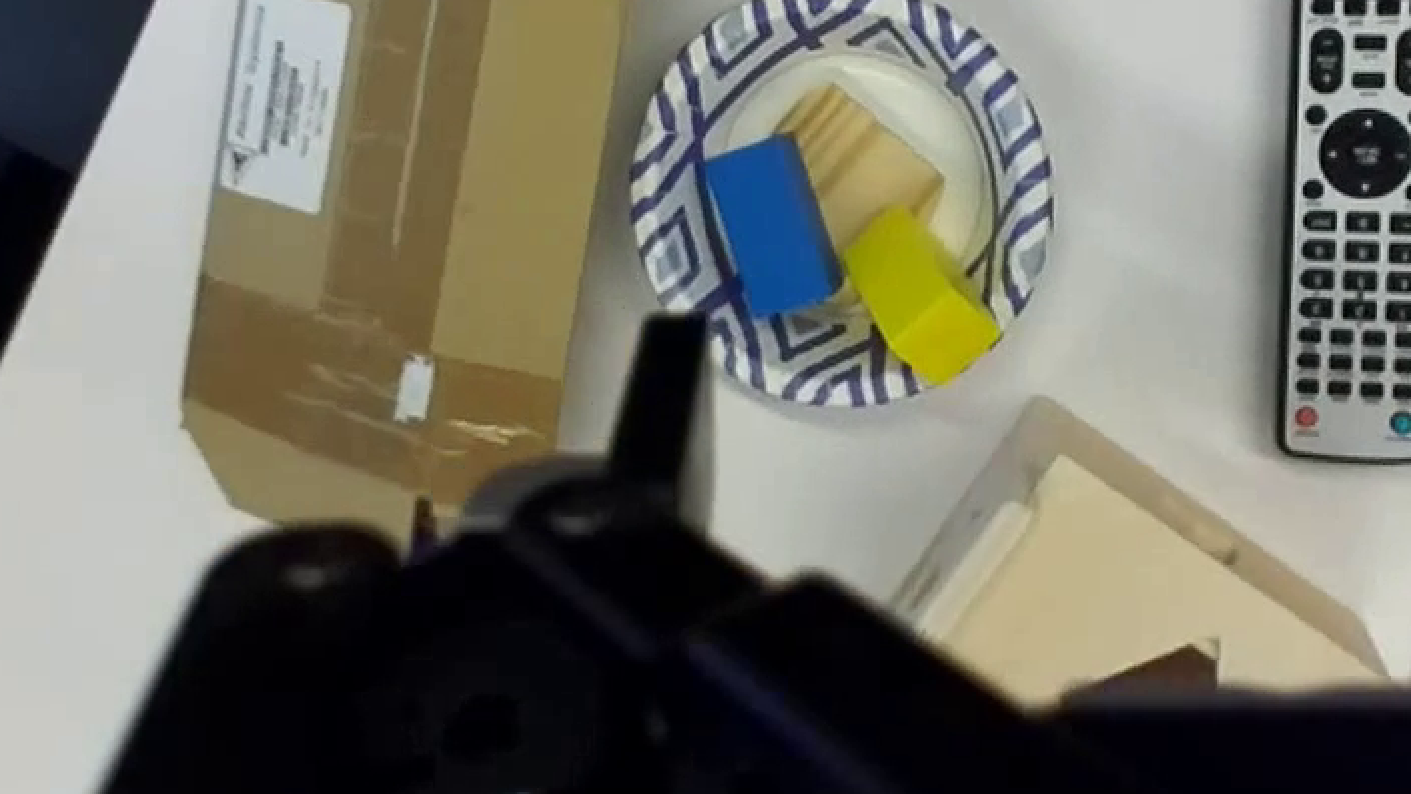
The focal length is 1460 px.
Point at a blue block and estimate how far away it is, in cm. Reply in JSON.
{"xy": [775, 230], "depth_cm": 50.7}
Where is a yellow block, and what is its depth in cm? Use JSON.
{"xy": [923, 296], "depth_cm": 48.3}
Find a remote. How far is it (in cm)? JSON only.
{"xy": [1366, 158], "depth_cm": 49.0}
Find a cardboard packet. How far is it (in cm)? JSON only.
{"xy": [420, 136], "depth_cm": 49.3}
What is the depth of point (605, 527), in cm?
11.3
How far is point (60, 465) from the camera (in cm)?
61.9
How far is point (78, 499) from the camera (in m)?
0.618
